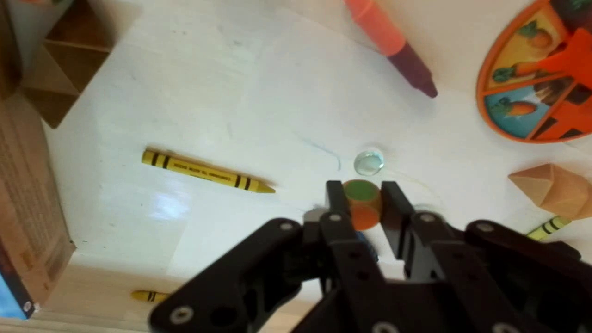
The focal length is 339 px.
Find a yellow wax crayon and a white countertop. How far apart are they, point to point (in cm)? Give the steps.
Yellow wax crayon: at (206, 171), depth ≈ 21.5 cm
White countertop: at (203, 102), depth ≈ 18.2 cm
Offset in the image plane ≈ 3.8 cm
Depth offset = 21.5 − 18.2 = 3.3 cm
Straight-line distance = √(offset in the image plane² + depth offset²) = √(3.8² + 3.3²) = 5.0 cm
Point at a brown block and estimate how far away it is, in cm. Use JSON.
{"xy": [69, 65], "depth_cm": 14.7}
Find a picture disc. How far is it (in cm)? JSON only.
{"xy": [514, 88], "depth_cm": 17.1}
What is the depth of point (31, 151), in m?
0.189
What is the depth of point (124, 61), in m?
0.165
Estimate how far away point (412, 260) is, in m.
0.126
